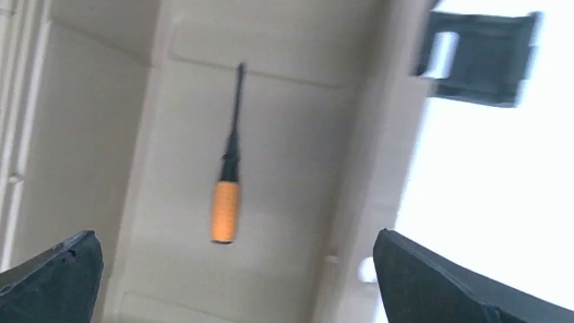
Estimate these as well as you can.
[request] Please say distance from gripper finger tip until the orange handle @ [224, 222].
a) 0.379 m
b) 0.538 m
c) 0.766 m
d) 0.266 m
[reply] d)
